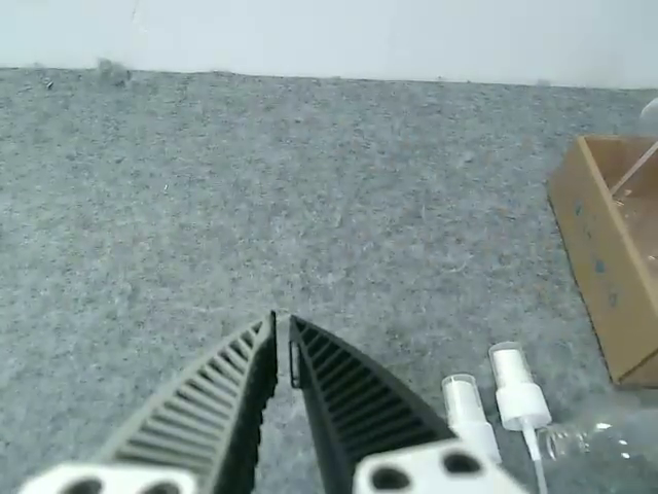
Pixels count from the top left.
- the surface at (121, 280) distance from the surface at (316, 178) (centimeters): 12.7
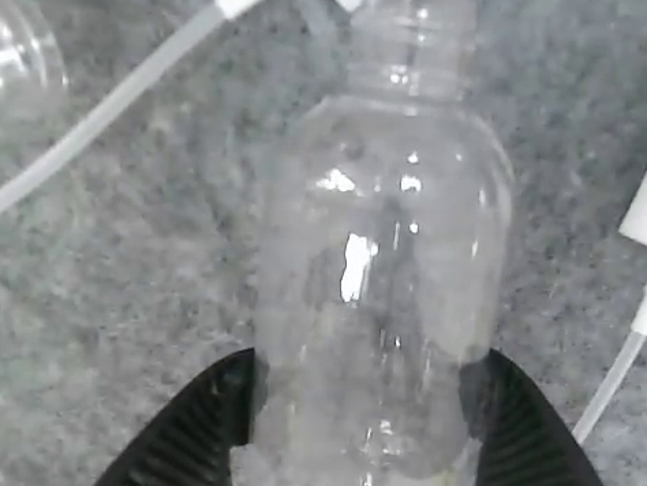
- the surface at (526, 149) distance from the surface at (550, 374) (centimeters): 4.9
